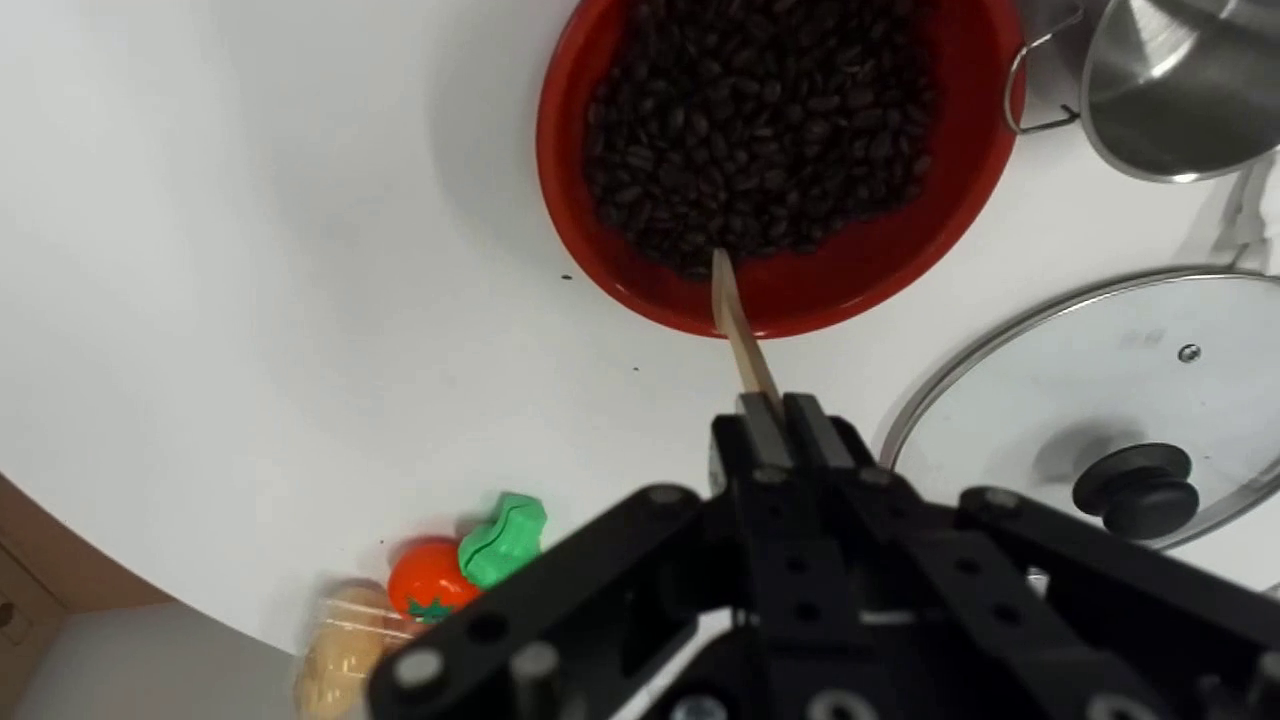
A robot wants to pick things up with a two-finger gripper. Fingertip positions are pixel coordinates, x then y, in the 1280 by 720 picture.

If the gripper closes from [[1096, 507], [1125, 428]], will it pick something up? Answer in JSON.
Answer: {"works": true}

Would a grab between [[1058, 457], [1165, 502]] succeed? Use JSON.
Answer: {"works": true}

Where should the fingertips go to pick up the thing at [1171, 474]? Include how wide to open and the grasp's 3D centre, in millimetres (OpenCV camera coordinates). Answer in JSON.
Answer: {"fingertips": [[1061, 504], [1215, 427]], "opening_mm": 84, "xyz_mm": [273, 59, 404]}

